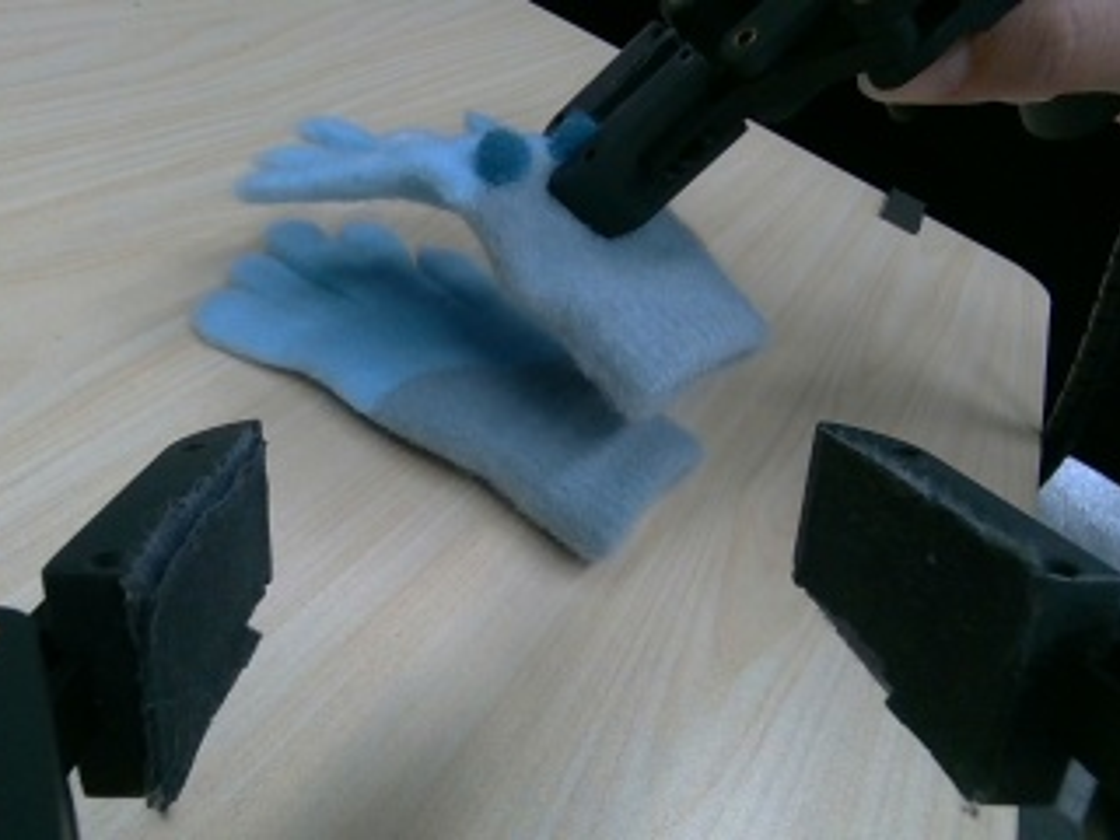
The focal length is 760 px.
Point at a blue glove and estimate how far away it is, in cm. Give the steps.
Location: (393, 323)
Edge pixels: (258, 254), (664, 488)
Apparent size = √((664 - 258)² + (488 - 254)²) = 469 px
True size ≈ 13.0 cm
Depth = focal length × true size / apparent size = 760 × 13.0 / 469 = 21.1 cm
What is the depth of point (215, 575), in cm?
7.8
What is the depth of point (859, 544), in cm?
8.7
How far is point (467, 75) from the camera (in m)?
0.371
